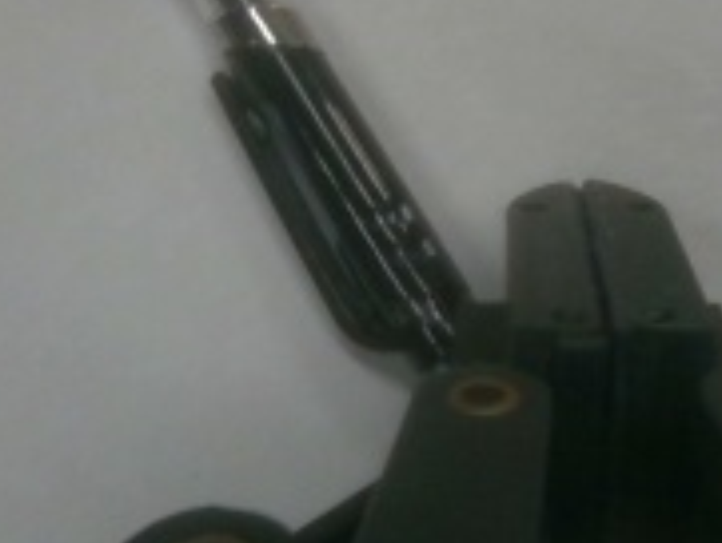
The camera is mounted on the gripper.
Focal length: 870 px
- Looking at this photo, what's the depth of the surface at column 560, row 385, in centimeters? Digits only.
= 7.4
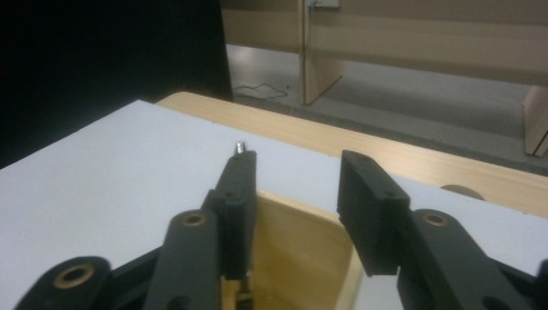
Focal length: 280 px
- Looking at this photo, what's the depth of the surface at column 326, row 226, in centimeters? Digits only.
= 14.8
